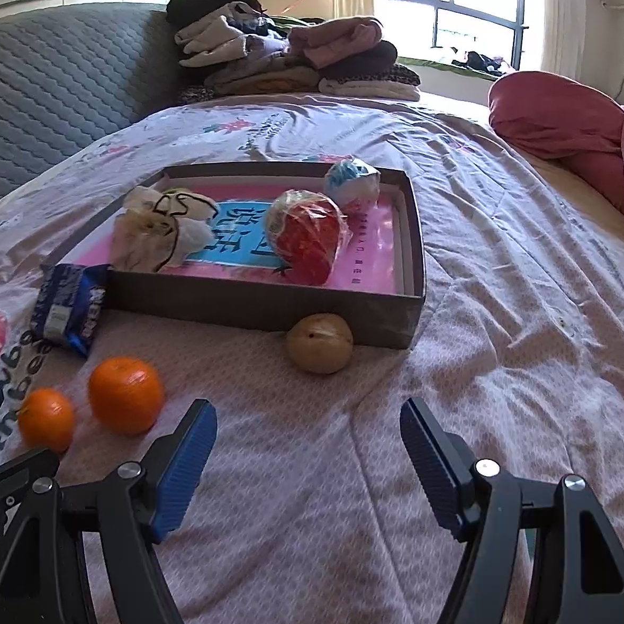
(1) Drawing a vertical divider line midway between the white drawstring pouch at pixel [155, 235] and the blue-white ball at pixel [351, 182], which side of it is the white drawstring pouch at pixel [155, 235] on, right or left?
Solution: Left
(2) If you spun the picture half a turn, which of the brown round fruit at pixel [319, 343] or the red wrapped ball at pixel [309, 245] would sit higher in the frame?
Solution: The brown round fruit
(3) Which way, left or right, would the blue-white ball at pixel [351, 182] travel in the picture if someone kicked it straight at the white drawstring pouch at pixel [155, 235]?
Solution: Left
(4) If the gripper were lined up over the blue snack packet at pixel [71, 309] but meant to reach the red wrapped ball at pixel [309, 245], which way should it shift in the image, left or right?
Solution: Right
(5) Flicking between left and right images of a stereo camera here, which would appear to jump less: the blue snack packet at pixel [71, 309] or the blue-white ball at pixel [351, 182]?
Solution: The blue-white ball
